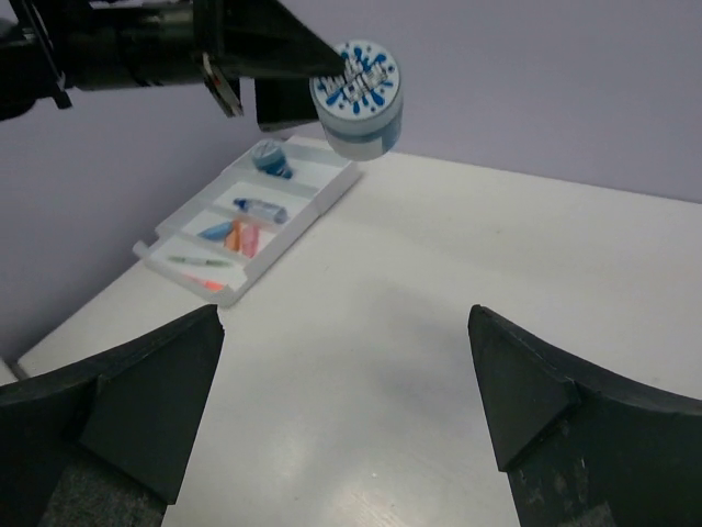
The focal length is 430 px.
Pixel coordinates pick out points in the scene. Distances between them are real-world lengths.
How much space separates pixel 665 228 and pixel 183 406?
0.636m

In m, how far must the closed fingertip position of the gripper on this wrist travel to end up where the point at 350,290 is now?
0.472

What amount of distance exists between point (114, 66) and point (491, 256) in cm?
48.5

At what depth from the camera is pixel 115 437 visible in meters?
0.086

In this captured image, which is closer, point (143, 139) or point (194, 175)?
point (143, 139)

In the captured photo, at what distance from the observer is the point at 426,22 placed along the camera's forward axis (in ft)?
2.089

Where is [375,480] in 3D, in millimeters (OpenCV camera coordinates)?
(15, 221, 430)

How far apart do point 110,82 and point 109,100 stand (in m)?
0.514

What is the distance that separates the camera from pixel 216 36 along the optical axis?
0.265 meters

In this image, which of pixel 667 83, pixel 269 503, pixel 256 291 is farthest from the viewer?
pixel 256 291

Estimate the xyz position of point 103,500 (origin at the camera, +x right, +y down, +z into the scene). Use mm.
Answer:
(-50, 47, 83)

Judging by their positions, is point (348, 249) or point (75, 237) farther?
point (75, 237)

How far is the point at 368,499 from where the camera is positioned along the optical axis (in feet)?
1.374

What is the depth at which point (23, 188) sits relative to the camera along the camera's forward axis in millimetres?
676

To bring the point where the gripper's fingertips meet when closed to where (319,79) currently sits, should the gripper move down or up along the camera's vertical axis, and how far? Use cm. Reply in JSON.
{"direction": "up", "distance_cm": 14.0}

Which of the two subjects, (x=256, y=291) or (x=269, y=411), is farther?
(x=256, y=291)

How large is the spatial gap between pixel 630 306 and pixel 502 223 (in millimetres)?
208

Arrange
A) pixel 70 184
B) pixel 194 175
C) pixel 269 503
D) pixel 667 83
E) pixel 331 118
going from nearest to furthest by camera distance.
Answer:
1. pixel 331 118
2. pixel 269 503
3. pixel 667 83
4. pixel 70 184
5. pixel 194 175

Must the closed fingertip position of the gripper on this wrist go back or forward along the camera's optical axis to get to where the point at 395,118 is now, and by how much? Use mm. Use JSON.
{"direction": "forward", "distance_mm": 156}

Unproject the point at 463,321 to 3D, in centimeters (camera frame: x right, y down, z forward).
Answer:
(12.8, 7.6, 53.6)

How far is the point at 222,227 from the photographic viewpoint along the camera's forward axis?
776mm

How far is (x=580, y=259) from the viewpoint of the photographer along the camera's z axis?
55.8 centimetres

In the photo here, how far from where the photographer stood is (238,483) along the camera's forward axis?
461mm

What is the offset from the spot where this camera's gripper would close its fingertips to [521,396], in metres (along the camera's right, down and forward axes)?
(0.043, 0.012, -0.050)

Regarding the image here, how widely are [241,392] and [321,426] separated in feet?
0.404

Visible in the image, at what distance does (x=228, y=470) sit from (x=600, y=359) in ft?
1.392

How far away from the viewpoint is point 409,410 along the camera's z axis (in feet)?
1.549
